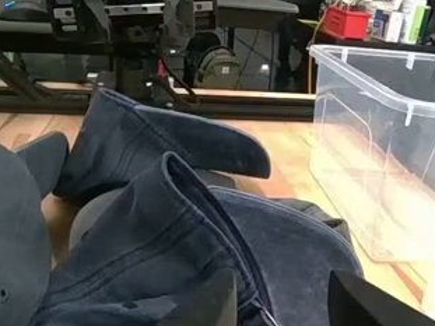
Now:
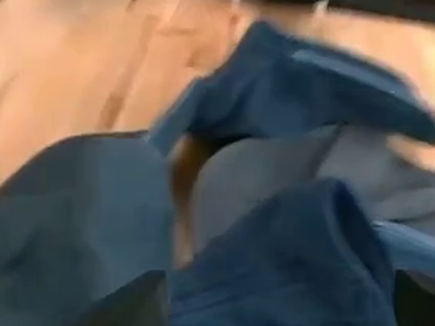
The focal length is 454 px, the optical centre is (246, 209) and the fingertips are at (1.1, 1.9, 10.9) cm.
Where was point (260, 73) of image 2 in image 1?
[112, 126]
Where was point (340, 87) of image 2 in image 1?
[181, 129]
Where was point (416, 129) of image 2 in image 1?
[251, 162]
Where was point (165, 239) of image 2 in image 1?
[41, 244]
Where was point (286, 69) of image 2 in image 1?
[132, 119]
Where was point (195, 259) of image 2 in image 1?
[68, 255]
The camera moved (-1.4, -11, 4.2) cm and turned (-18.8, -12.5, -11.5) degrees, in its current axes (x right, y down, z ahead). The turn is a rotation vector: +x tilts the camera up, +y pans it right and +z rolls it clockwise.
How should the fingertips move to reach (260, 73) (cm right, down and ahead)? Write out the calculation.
Match in image 1: (112, 126)
Lens distortion: small
Corrected for the turn = (112, 126) rotated by (18.8, 12.5, 11.5) degrees = (241, -56)
Parallax in y = -56 − 73 = -129 px
Pixels from centre = -56 − 209 = -265 px
Depth = (focal length × move down − pixels from centre × move ahead) ÷ parallax = (454 × (-11) − (-265) × 4.2) ÷ (-129) = (-4994 − (-1113)) ÷ (-129) = -3881 ÷ (-129) = 30.1 cm
Right of the camera = (x − centre x) × depth ÷ focal length = (260 − 246) × 30.1 ÷ 454 = 0.9 cm
Down from the camera = (y − centre y) × depth ÷ focal length = (73 − 209) × 30.1 ÷ 454 = -9.0 cm
Offset = (right, down, depth) − fingertips = (0.9, -9.0, 30.1) − (1.1, 1.9, 10.9) = (-0.2, -10.9, 19.2) cm
Between the fingers? no
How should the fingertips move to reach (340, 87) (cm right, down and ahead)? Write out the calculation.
Match in image 1: (181, 129)
Lens distortion: small
Corrected for the turn = (181, 129) rotated by (18.8, 12.5, 11.5) degrees = (315, -42)
Parallax in y = -42 − 87 = -129 px
Pixels from centre = -42 − 209 = -251 px
Depth = (focal length × move down − pixels from centre × move ahead) ÷ parallax = (454 × (-11) − (-251) × 4.2) ÷ (-129) = (-4994 − (-1054.2)) ÷ (-129) = -3939.8 ÷ (-129) = 30.5 cm
Right of the camera = (x − centre x) × depth ÷ focal length = (340 − 246) × 30.5 ÷ 454 = 6.3 cm
Down from the camera = (y − centre y) × depth ÷ focal length = (87 − 209) × 30.5 ÷ 454 = -8.2 cm
Offset = (right, down, depth) − fingertips = (6.3, -8.2, 30.5) − (1.1, 1.9, 10.9) = (5.2, -10.1, 19.6) cm
Between the fingers? no
